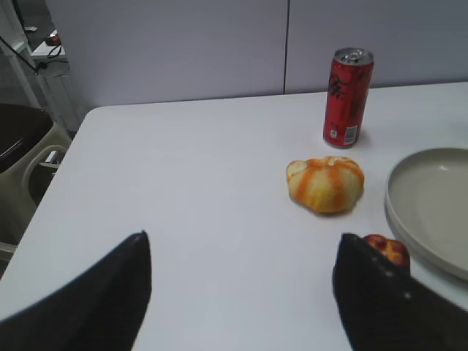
Estimate the orange-striped bread roll's real width, not how big it looks in the image. Answer in cm. Number only.

9.6

